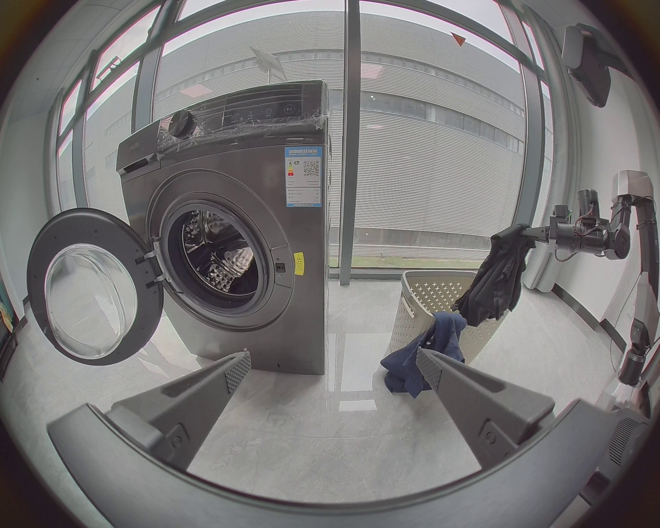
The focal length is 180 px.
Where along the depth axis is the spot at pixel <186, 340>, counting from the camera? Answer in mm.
Roughly 563 mm.
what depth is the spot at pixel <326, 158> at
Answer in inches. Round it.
Approximately 12 in.
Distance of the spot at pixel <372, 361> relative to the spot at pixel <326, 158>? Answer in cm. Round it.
About 73 cm, straight-line.
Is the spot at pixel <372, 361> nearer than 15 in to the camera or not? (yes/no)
no
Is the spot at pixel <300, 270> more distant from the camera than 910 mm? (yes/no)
no
